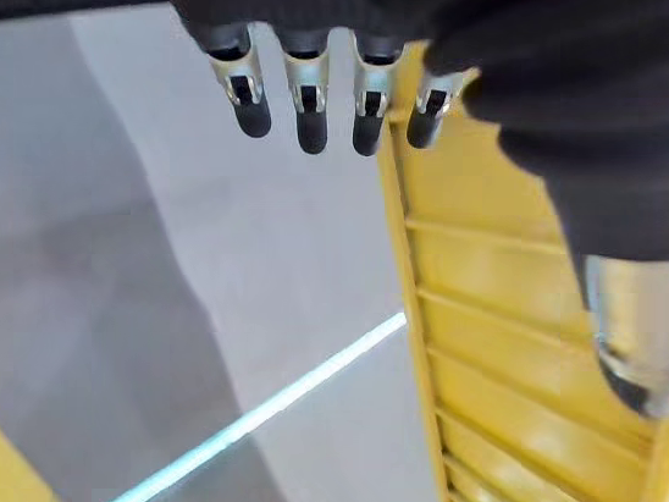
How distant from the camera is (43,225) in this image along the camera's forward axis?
0.593 m

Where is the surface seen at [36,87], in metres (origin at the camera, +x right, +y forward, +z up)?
(-0.445, 0.573, 0.244)

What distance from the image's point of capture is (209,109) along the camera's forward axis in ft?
2.329

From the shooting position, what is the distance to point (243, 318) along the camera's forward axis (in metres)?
0.796

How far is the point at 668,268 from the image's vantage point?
139 mm

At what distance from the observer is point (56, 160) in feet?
1.951

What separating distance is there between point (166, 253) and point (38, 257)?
0.185 meters

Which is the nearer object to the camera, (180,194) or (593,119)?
(593,119)

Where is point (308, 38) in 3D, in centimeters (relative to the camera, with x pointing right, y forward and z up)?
(-0.8, 11.4, 6.3)

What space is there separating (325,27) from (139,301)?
2.304 ft

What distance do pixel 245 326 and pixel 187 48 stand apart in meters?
0.536

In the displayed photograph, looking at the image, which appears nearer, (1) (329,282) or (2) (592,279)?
(2) (592,279)

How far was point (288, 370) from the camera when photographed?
87.6 cm

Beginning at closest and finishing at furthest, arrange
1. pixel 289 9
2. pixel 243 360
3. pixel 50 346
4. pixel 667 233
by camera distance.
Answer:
pixel 289 9 < pixel 667 233 < pixel 50 346 < pixel 243 360

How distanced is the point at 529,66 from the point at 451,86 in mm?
96

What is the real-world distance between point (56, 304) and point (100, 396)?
0.179 m

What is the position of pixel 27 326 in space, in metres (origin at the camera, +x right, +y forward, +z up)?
(-0.479, 0.595, -0.118)

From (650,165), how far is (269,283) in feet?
2.497

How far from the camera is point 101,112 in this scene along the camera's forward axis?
621mm

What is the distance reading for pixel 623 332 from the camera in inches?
6.81

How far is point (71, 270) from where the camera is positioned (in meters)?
0.619

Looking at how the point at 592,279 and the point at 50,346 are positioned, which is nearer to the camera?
the point at 592,279

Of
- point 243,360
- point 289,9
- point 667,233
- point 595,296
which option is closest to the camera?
point 289,9
